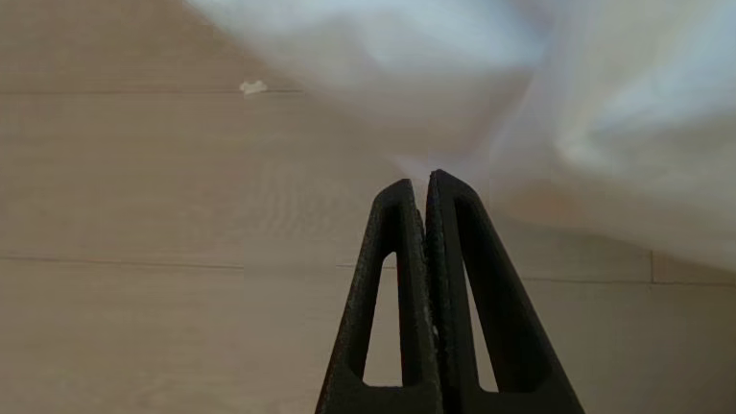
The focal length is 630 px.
**Distance from the floor at 70,255 to pixel 693,10? Measure in cm.**
approx. 67.6 cm

**How much farther than pixel 584,178 is pixel 269,319 from the camera? Measure in cm.**
approx. 48.4 cm

**How far is the floor at 70,255 from me, looking through this camera? Measure in cm.**
approx. 67.5 cm

**Where along the depth axis is pixel 693,10, counting from the camera? Measure in cm.**
approx. 12.9 cm

**Tell me the distance between the camera and pixel 187,20. Measure in cm.**
approx. 71.3 cm

**Between pixel 0,63 and pixel 118,67, what's the distance? Measure in cm.**
approx. 14.9 cm

**i need the depth for pixel 118,67
Measure in cm.**
approx. 71.2 cm

